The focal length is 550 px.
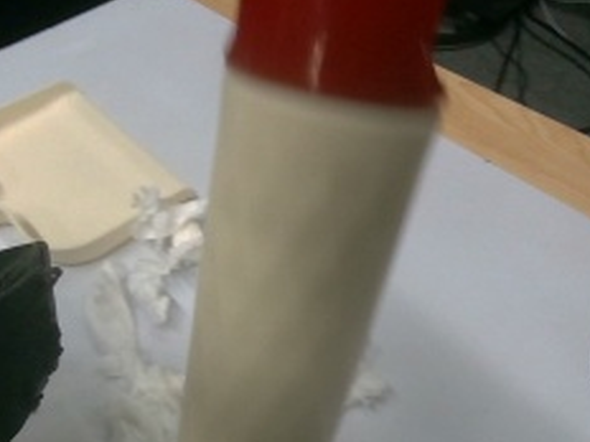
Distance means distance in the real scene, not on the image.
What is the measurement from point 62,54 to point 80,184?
184 millimetres

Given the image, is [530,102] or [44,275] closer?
[44,275]

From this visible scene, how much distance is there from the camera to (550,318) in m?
0.303

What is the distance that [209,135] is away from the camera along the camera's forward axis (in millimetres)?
412

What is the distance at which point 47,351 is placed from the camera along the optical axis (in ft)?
0.257

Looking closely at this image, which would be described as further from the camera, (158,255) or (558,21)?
(558,21)

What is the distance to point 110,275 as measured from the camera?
1.057 ft

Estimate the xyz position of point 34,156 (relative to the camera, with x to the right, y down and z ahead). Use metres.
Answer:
(-0.191, -0.048, 0.397)

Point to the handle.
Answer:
(303, 311)

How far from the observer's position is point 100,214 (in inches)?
14.01

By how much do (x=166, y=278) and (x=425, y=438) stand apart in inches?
6.55

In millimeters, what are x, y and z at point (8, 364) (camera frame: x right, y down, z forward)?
(-37, 19, 70)

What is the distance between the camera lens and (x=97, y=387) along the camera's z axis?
277mm

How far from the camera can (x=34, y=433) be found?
0.261m

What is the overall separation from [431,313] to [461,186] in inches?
4.10

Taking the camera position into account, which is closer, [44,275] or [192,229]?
[44,275]

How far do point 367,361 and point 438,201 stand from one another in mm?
126

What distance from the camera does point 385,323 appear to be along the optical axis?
30.2 cm
